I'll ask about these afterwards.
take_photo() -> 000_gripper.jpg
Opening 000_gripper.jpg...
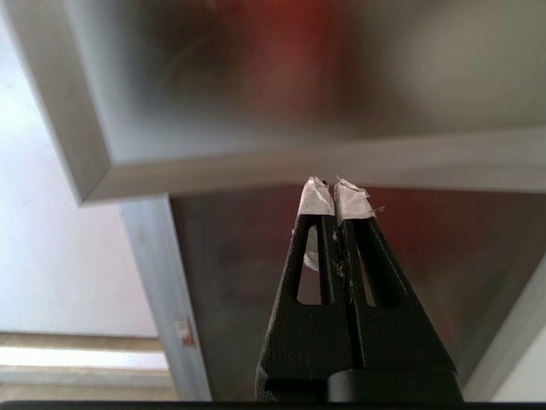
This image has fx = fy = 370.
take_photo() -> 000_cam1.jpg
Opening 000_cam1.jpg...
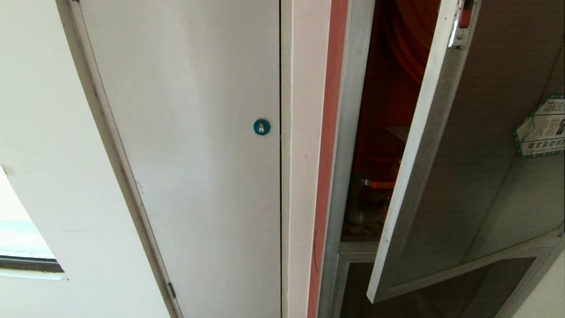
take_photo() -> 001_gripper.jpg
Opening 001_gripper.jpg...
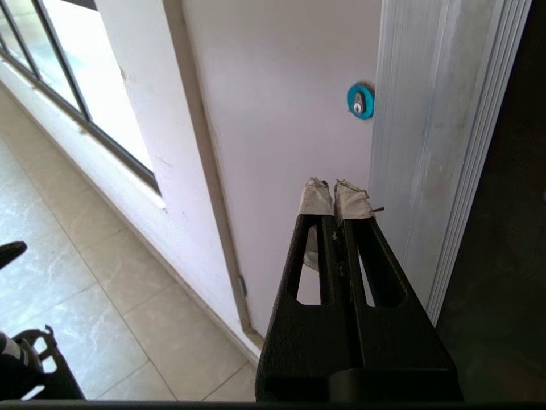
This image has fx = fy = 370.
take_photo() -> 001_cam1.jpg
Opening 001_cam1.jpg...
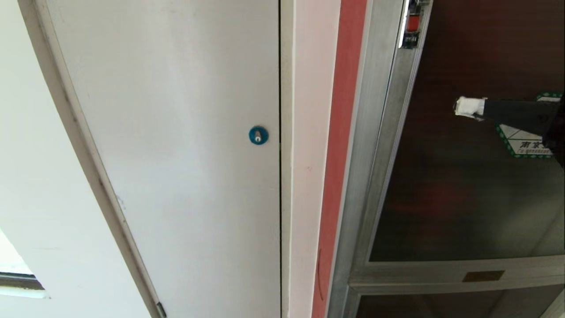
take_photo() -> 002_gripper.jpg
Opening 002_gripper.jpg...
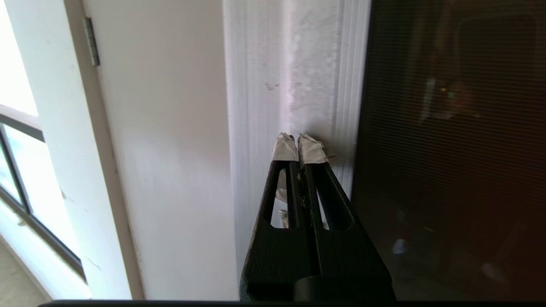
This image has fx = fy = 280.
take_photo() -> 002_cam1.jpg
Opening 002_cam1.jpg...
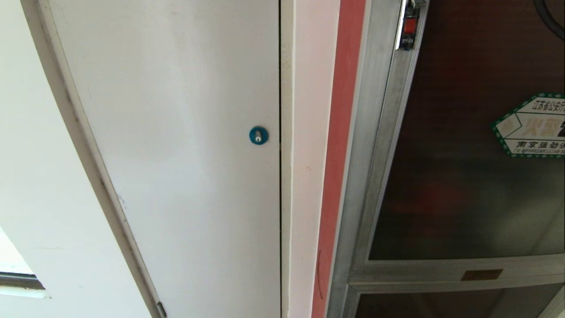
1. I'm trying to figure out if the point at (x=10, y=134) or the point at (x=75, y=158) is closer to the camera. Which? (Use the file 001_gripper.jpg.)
Pretty sure it's the point at (x=75, y=158).
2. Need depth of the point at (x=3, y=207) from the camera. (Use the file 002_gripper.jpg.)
Maybe 178.7 cm.
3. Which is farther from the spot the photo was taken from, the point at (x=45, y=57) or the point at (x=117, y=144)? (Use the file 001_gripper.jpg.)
the point at (x=45, y=57)
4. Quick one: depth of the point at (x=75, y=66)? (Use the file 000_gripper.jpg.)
I'd say 25.8 cm.
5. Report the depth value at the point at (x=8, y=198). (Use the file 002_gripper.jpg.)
Maybe 179.5 cm.
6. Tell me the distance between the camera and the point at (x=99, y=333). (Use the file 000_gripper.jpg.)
Its depth is about 111.9 cm.
